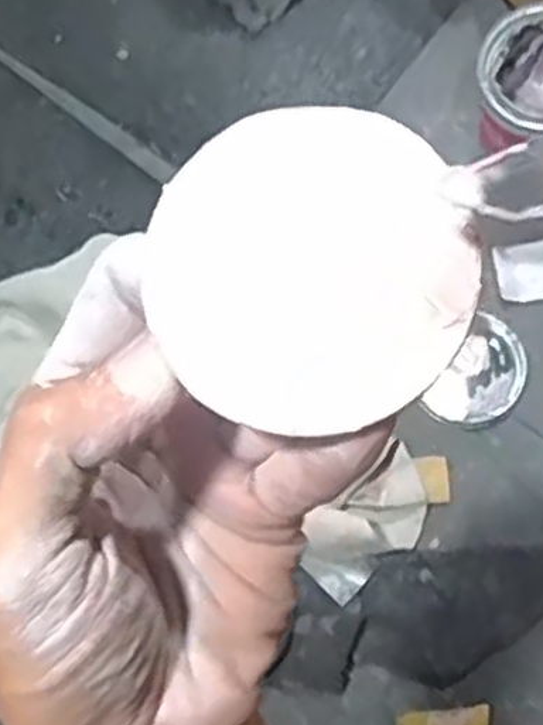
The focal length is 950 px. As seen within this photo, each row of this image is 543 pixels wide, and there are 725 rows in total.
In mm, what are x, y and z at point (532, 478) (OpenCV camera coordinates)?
(208, 93, 733)

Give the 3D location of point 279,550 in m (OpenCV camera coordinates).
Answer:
(0.003, 0.048, 0.242)

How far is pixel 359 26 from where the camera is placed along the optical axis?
35.36 inches

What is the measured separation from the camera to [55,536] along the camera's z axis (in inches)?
7.77

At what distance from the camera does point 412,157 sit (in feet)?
0.63

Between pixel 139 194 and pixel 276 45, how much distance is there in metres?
0.19

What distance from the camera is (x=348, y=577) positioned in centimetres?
72.3

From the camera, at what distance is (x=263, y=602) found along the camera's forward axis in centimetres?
24.0

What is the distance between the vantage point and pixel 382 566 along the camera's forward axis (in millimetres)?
722

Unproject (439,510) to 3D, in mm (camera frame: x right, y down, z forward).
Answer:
(132, 117, 728)

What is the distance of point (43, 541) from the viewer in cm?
19.5

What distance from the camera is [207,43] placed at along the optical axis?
910 millimetres

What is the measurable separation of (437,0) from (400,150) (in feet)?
2.52

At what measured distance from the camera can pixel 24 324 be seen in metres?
0.79

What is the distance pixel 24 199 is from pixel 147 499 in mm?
692
